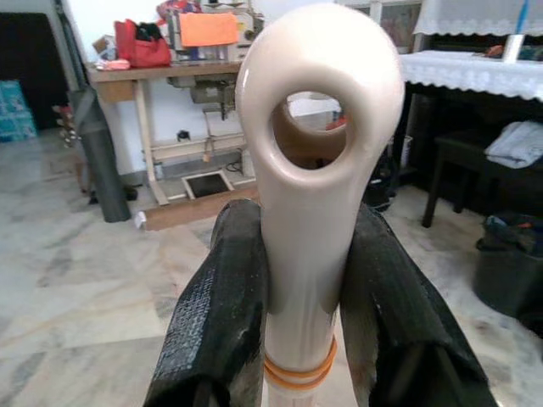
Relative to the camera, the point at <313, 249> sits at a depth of 0.071m.
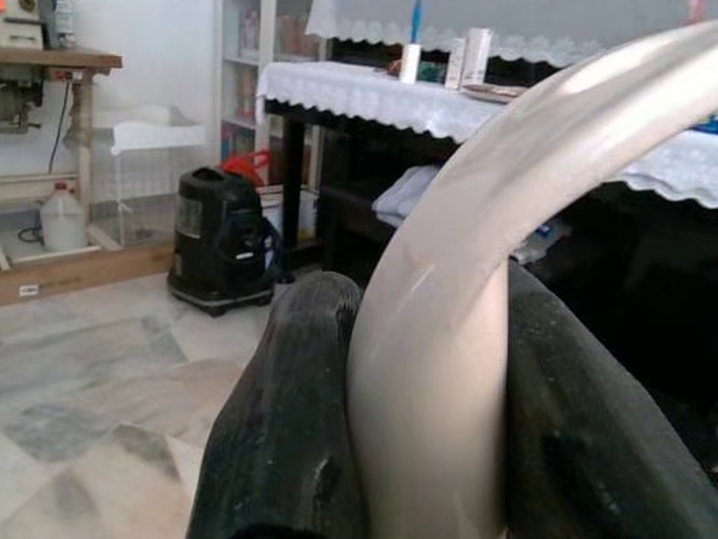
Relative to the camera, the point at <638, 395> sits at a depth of 0.060m.
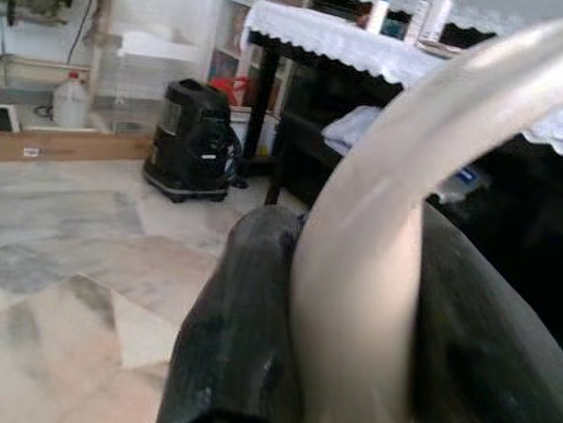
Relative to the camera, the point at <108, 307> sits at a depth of 1.065m.
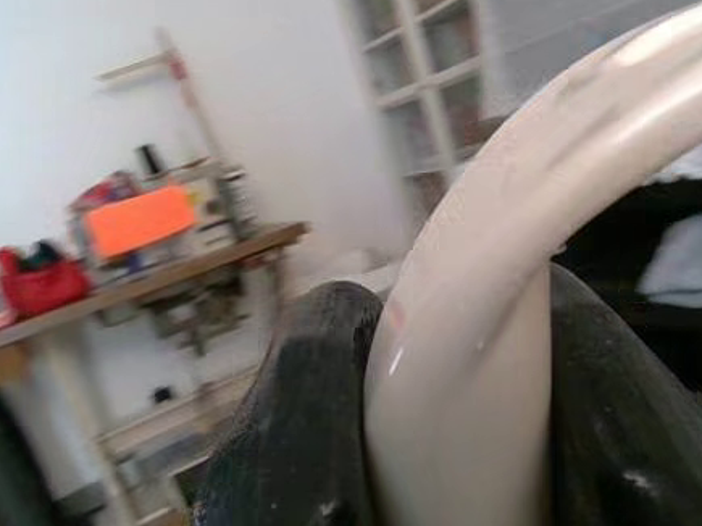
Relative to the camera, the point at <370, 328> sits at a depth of 0.074m.
